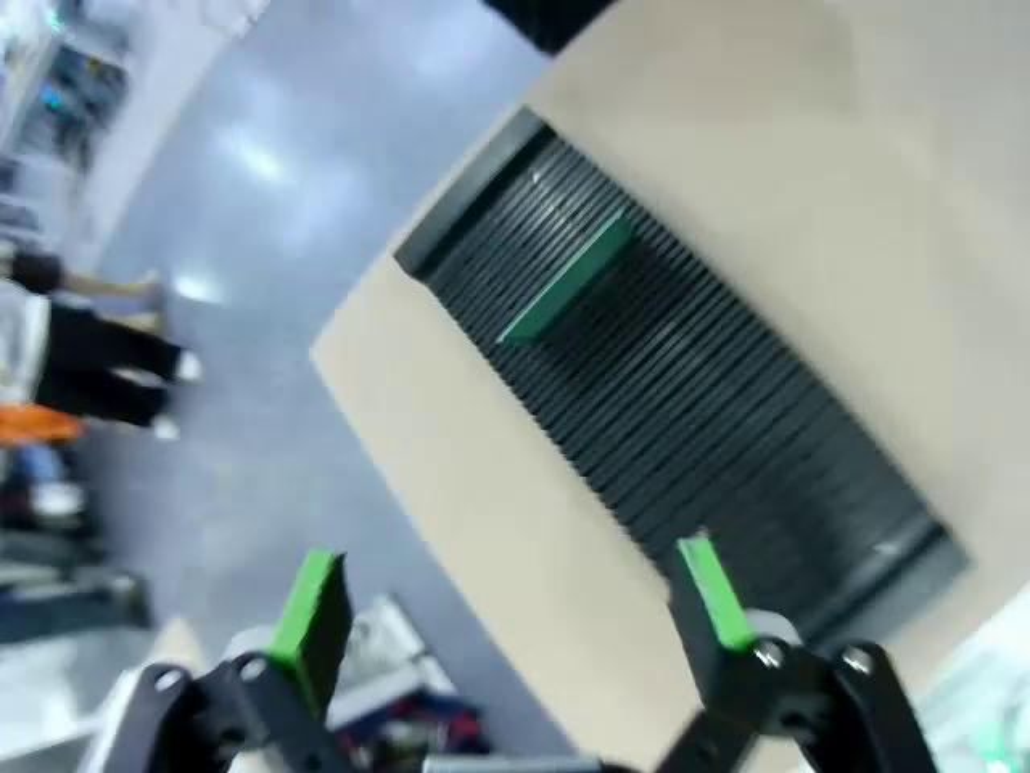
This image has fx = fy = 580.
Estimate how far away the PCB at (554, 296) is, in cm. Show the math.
True size ~ 12.7 cm
Opposite edges: (510, 342), (628, 221)
Size in pixels = sqrt((628 - 510)**2 + (342 - 221)**2) = 169 px
Distance from the camera = focal length * true size / size in pixels = 580 * 12.7 / 169 = 43.6 cm
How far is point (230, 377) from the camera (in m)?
2.106
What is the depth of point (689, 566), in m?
0.123
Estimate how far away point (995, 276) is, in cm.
31.2
